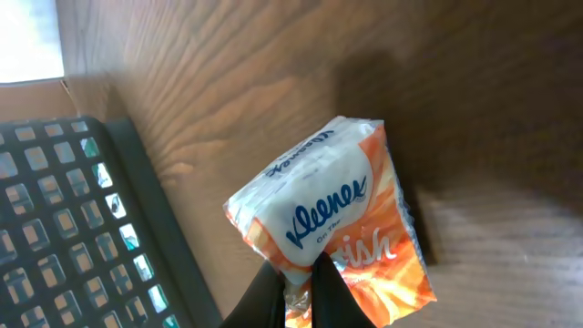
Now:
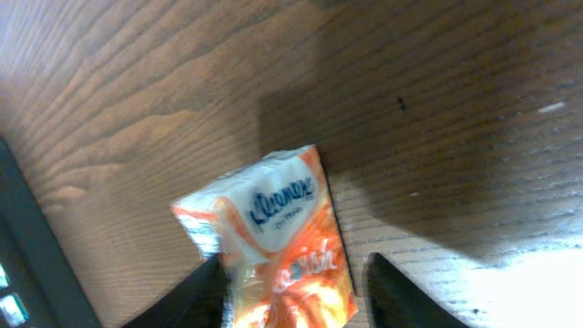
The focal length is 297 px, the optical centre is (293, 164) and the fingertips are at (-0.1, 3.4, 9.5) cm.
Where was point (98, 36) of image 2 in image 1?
[203, 11]
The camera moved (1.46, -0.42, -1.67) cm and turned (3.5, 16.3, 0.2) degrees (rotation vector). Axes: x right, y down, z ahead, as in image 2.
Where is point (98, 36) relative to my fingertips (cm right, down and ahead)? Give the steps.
In image 1: (203, 11)
Lens distortion: small
With the camera's turn undone = (203, 11) rotated by (-3.5, -16.3, -0.2) degrees = (103, 14)
Disparity in y = 14 − 36 = -22 px
Pixels from centre = 14 − 164 = -150 px
Depth = (focal length × move down − pixels from centre × move ahead) ÷ disparity = (297 × (-0.42) − (-150) × (-1.67)) ÷ (-22) = (-124.74 − 250.5) ÷ (-22) = -375.24 ÷ (-22) = 17.1 cm
Right of the camera ≈ -11.4 cm
Down from the camera ≈ -7.4 cm
From the fingertips = (right, down, depth) − fingertips = (-11.4, -7.4, 17.1) − (-0.1, 3.4, 9.5) = (-11.3, -10.8, 7.6) cm
Between the fingers? no
